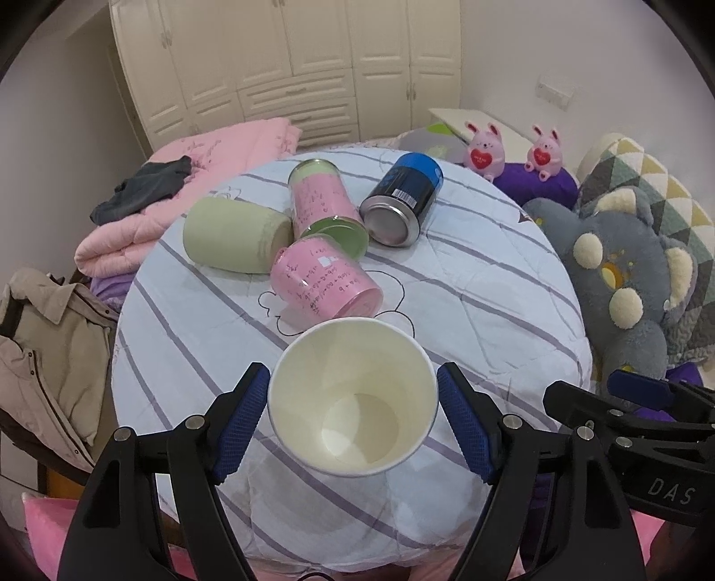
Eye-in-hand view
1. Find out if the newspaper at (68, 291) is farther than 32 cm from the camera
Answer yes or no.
I don't see a newspaper.
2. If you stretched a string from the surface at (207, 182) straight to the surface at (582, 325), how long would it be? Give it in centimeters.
The distance from the surface at (207, 182) to the surface at (582, 325) is 104.3 cm.
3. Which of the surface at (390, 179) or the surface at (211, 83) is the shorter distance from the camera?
The nearer to the camera, of the surface at (390, 179) and the surface at (211, 83), is the surface at (390, 179).
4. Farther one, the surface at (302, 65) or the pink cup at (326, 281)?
When the surface at (302, 65) and the pink cup at (326, 281) are compared by camera distance, the farther is the surface at (302, 65).
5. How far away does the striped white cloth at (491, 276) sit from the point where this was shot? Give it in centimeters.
The striped white cloth at (491, 276) appears at a camera distance of 24.5 cm.
